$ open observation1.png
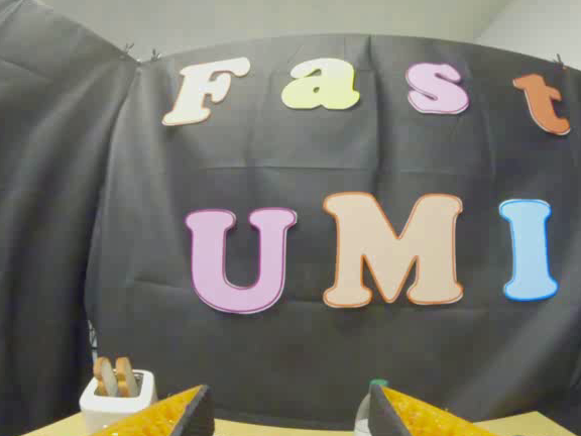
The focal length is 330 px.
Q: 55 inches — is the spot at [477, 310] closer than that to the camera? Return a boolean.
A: True
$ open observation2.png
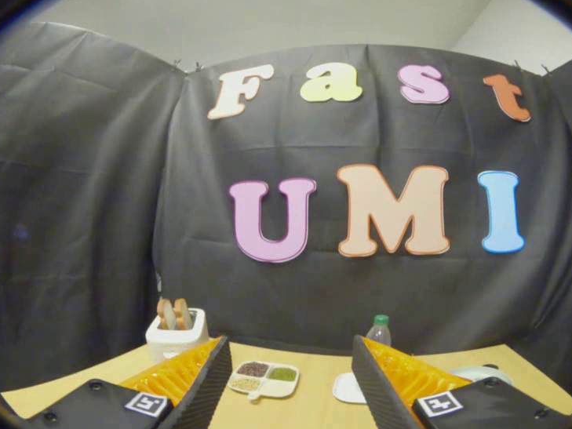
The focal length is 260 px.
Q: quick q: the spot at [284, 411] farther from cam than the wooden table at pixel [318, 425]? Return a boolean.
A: True
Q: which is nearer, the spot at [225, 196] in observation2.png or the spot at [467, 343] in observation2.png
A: The spot at [467, 343] in observation2.png.
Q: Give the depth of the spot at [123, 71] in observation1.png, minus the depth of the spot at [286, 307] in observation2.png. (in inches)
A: 14.7 inches.
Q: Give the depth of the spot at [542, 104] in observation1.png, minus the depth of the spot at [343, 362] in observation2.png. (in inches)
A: 8.6 inches.
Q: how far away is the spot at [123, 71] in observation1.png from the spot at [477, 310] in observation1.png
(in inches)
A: 62.7 inches.
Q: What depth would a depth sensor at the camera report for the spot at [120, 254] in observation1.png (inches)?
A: 35.4 inches.
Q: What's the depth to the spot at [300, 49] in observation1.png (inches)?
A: 39.5 inches.
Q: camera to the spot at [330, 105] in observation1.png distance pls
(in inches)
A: 36.2 inches.
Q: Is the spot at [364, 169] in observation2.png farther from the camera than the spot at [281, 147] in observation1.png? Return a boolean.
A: False
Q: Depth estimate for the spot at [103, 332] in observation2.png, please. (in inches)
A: 26.8 inches.
